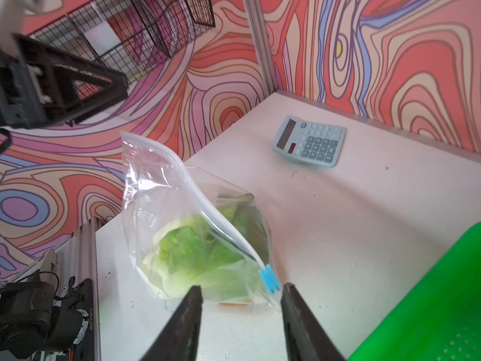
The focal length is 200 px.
[request] does the perforated green plastic basket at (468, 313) fall within 59 cm of gripper tips
Write 1 for yes and 0 for no.
[reply] 1
[request] In the approach direction, what's the distance between the fingertips and the blue calculator? (in cm) Reply in plain English.
[reply] I'd say 39.6 cm.
[request] Give me the side offset to the blue calculator, measured from the fingertips. (in cm) Reply in plain English.
[reply] Roughly 16.2 cm right.
